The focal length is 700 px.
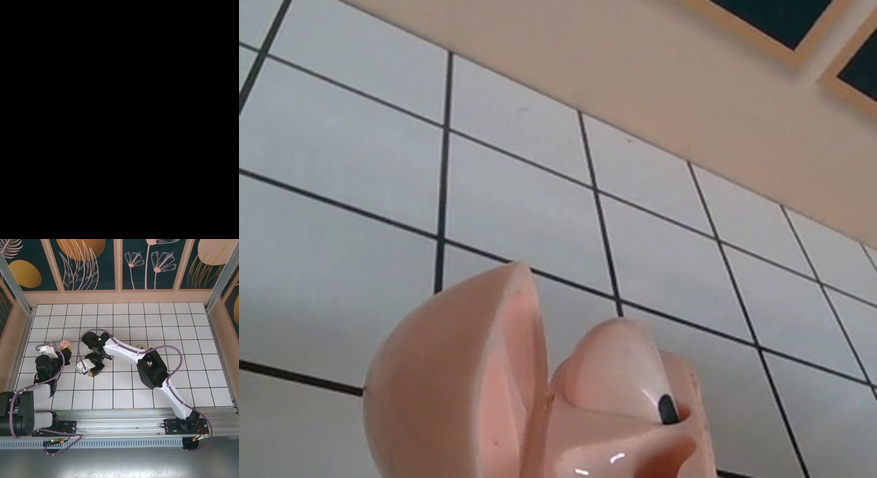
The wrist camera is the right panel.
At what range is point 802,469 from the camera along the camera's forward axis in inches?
13.48

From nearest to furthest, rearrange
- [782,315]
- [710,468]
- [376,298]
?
[710,468]
[376,298]
[782,315]

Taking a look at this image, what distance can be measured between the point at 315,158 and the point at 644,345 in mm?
285

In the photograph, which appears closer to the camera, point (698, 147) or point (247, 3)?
point (247, 3)

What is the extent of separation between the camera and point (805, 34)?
50.6 cm

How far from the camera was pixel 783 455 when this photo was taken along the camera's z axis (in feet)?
1.128

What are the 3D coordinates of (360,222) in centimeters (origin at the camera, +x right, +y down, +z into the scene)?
(-8.8, -0.7, 32.2)

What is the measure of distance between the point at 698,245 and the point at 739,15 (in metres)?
0.163

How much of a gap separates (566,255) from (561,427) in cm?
30.0

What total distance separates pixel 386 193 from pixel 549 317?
9.8 centimetres

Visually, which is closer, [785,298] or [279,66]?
[279,66]

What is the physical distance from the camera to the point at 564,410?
8.6cm

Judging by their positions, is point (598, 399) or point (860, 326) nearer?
point (598, 399)

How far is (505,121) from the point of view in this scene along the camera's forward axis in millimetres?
460

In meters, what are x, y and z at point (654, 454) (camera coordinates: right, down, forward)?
(0.012, 0.026, 0.081)

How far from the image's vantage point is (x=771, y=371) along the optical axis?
39.9cm

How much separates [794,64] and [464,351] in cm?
50.3

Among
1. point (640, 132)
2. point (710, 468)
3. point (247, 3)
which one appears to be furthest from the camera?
point (640, 132)

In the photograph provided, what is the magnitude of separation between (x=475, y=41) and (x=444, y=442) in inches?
17.86

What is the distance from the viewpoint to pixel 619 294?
379 mm

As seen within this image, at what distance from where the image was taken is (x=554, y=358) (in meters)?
0.315

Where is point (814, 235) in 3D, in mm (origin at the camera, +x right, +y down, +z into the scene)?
(218, -2, 585)

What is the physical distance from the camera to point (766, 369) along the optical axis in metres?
0.399
